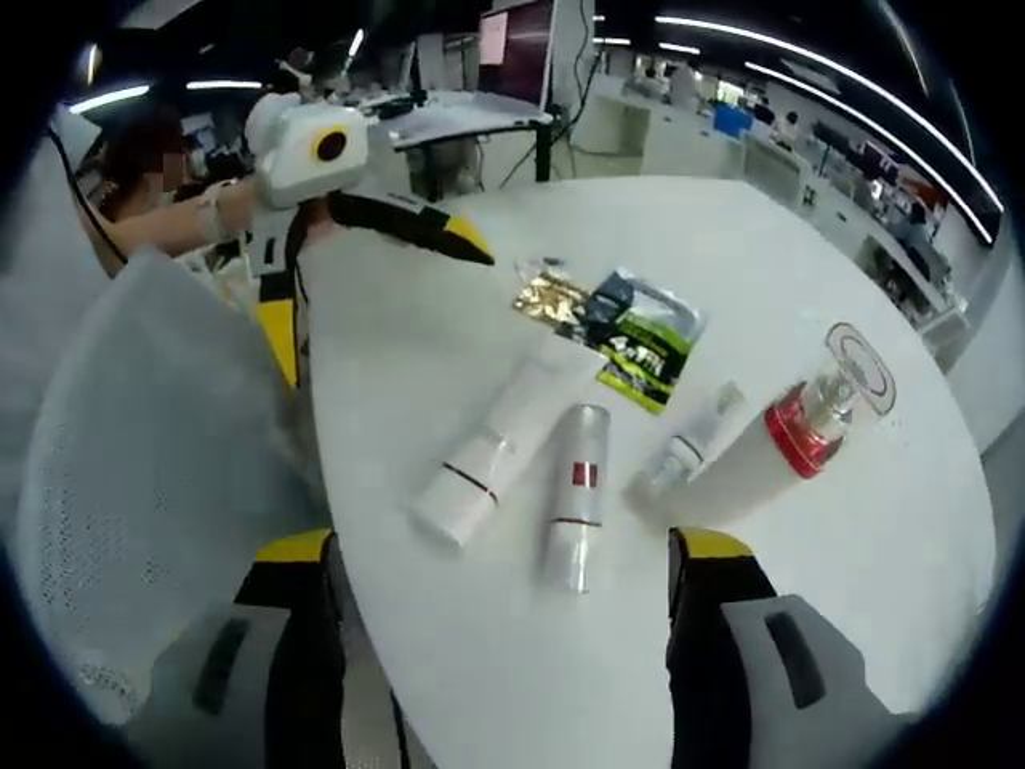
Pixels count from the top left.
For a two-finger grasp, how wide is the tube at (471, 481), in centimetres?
3.8 cm
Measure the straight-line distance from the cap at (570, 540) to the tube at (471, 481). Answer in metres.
0.067 m
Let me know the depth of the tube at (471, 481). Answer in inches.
7.6 in
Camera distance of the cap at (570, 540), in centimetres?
17.4 cm
